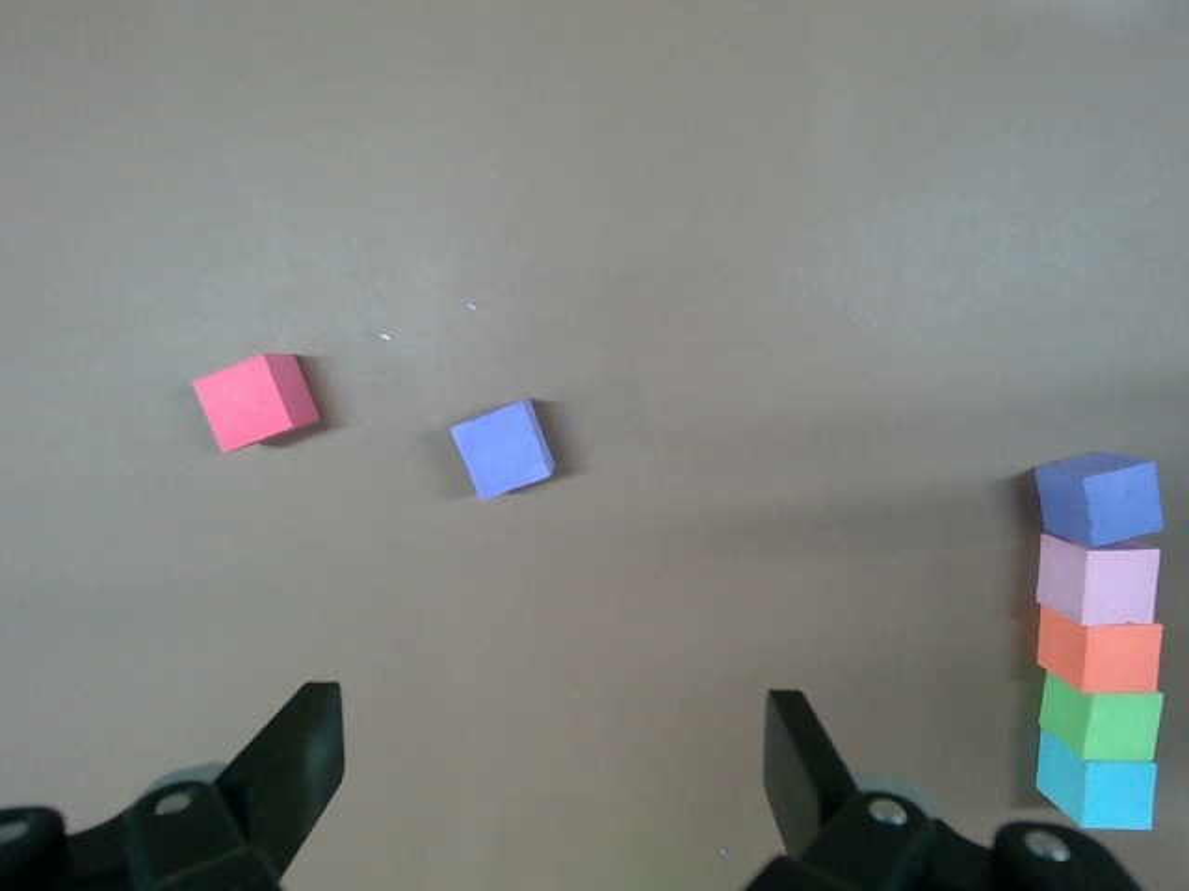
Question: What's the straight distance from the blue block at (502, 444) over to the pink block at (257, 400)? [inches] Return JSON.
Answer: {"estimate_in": 7.5}

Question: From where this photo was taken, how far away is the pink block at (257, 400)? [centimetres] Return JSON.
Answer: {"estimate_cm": 54.8}

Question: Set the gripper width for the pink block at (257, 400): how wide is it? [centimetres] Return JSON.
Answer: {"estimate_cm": 7.8}

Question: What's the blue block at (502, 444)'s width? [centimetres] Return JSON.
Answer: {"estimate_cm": 6.3}

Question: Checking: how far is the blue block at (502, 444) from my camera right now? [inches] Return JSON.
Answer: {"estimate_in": 21.8}

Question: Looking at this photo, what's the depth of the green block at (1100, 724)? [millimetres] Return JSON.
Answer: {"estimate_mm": 588}

